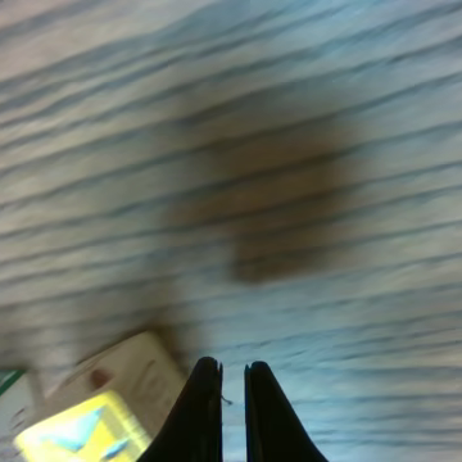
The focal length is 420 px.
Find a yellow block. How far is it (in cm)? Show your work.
Location: (94, 431)
Endpoints: (32, 426), (140, 426)
Size in pixels = 140 - 32 = 108 px
True size: about 2.5 cm
Depth = focal length * true size / size in pixels = 420 * 2.5 / 108 = 9.7 cm
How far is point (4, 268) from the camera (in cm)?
12.5
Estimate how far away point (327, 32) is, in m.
0.102
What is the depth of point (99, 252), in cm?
12.1
